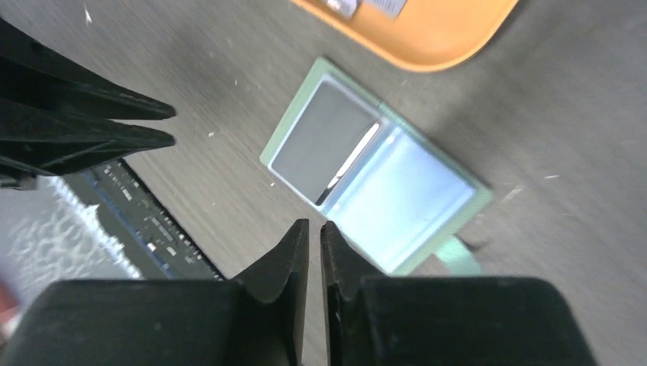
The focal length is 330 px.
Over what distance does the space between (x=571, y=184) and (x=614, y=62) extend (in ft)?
0.237

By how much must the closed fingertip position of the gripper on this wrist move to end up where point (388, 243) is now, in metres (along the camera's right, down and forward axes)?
(0.057, 0.026, 0.111)

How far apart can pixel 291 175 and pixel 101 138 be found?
0.143 meters

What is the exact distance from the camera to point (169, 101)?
12.92 inches

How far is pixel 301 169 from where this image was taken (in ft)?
0.933

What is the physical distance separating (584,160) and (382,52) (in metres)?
0.144

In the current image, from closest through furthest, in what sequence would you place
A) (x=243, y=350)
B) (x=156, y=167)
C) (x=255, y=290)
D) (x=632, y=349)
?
(x=243, y=350)
(x=255, y=290)
(x=632, y=349)
(x=156, y=167)

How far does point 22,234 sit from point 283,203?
1.628ft

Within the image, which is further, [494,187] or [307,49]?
[307,49]

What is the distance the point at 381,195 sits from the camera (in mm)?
253

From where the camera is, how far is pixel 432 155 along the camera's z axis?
0.235 meters

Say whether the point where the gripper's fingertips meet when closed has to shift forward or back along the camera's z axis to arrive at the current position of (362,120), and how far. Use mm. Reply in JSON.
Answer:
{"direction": "forward", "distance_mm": 103}

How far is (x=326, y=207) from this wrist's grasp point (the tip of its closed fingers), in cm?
12.7

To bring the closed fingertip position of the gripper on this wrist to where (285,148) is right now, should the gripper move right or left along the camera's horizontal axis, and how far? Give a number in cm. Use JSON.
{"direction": "left", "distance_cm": 2.6}

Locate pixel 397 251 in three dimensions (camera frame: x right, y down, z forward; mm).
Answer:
(62, 50, 260)

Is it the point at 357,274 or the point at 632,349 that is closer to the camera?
the point at 357,274

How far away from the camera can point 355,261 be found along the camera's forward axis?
95 mm

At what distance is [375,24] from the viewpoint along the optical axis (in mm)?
227

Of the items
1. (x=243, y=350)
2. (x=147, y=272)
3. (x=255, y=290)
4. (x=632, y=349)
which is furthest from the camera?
(x=147, y=272)

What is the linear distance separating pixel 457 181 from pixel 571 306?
116 mm

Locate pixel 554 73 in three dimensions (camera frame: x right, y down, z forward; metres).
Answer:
(0.141, -0.069, 0.197)

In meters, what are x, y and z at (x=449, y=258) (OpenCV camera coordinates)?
(0.099, 0.055, 0.251)

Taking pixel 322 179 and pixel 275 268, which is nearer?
pixel 275 268

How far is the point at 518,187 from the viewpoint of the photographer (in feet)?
0.723

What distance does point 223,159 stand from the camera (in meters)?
0.319

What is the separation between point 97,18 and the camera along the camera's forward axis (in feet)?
1.116

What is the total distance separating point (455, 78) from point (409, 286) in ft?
0.716
